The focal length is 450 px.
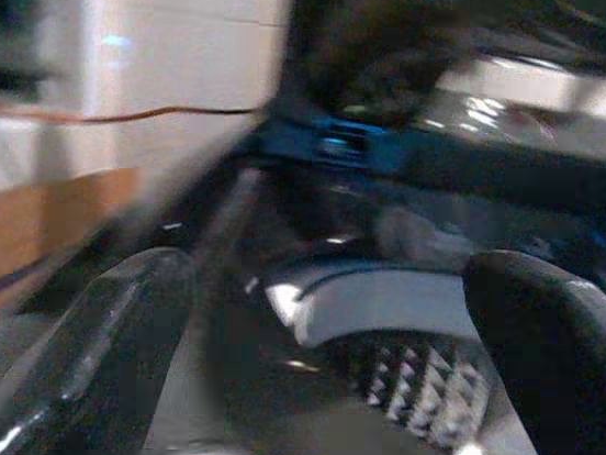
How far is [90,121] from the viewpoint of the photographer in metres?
0.820

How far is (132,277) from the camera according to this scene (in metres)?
0.078

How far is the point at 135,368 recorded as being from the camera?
0.072m

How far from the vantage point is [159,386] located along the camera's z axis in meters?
0.083

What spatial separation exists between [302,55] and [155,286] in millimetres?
373

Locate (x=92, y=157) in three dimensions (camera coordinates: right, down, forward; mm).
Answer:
(-392, -130, 824)

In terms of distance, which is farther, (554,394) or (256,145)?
(256,145)

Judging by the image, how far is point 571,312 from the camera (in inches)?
2.83

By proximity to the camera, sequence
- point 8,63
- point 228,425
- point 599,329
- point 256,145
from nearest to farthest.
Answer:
point 599,329 < point 228,425 < point 256,145 < point 8,63

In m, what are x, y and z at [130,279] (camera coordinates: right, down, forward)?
(-0.030, 0.009, 0.078)

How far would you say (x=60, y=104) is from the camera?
0.814 meters

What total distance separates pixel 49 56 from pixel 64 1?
10.5 centimetres

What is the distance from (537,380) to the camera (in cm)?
7.7

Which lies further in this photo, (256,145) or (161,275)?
(256,145)

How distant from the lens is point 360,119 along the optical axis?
45.4 centimetres

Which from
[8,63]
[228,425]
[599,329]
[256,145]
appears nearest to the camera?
[599,329]

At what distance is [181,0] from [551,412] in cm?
99.0

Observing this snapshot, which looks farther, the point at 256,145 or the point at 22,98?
the point at 22,98

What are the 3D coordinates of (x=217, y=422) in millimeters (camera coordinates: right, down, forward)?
(-25, 58, 132)

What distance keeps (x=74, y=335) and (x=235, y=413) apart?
0.285 ft

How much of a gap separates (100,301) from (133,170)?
0.876m

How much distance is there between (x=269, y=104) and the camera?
0.435 metres

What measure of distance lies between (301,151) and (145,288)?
1.272 feet
